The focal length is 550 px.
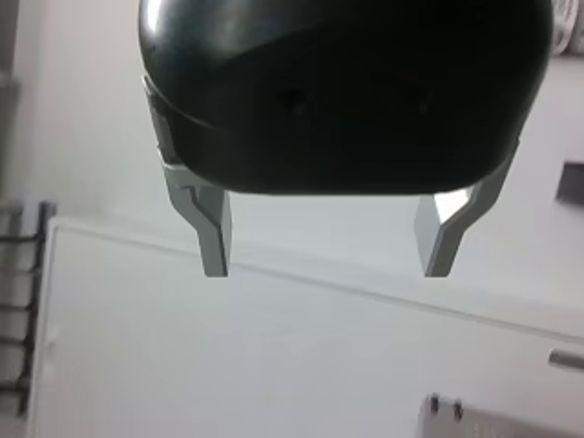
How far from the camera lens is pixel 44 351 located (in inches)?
58.83

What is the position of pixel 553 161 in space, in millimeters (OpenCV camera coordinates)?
(626, -137, 1344)

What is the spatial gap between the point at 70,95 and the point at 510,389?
4.737 feet

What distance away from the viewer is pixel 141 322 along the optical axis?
4.604 ft

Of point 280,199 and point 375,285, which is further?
point 280,199

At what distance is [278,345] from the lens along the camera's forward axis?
4.291 feet

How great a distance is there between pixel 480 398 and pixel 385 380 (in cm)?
20.2

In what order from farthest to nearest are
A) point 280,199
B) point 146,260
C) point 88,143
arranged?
point 88,143
point 280,199
point 146,260

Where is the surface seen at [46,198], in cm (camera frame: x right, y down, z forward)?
(-77.0, -6.6, 174.0)

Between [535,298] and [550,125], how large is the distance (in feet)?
1.380

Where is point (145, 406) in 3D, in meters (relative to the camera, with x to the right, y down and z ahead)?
(-0.379, 0.483, 1.417)

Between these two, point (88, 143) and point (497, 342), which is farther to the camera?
point (88, 143)

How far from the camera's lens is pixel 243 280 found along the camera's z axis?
1.322 metres

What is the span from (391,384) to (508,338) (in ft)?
0.886

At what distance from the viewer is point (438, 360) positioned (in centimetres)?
120.8

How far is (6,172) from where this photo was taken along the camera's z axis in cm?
176.9

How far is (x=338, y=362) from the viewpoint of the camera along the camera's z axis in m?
1.271

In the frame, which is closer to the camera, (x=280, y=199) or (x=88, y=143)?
(x=280, y=199)

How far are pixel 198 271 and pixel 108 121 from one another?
0.611 metres

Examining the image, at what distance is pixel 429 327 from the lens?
1.211 metres

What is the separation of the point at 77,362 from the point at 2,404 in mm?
533

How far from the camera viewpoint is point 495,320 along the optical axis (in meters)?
1.171

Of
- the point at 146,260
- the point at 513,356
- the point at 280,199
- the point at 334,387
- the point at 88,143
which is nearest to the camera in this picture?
the point at 513,356
